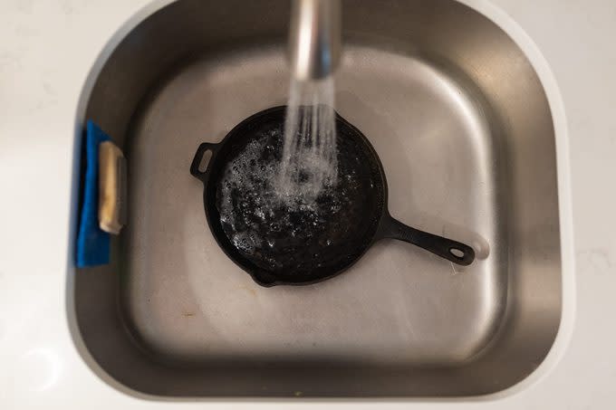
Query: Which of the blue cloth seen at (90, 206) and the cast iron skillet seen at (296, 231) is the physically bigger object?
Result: cast iron skillet
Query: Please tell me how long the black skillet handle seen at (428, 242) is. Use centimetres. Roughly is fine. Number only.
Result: 13
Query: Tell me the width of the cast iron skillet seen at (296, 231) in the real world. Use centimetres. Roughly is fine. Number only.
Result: 23
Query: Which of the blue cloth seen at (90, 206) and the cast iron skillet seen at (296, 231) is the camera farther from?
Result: cast iron skillet
